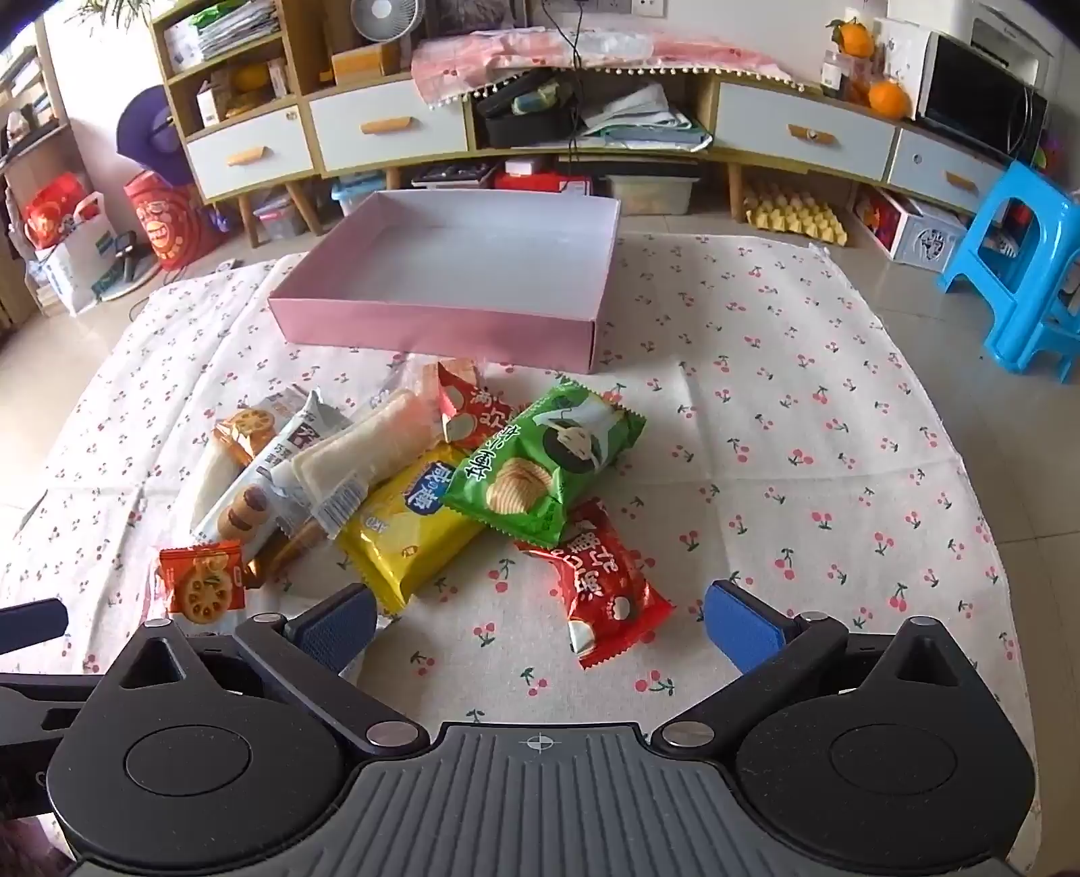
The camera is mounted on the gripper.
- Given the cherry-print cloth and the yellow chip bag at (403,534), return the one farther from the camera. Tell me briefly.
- The farther one is the cherry-print cloth.
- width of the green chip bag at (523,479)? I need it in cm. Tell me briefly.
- That'd be about 4.8 centimetres.
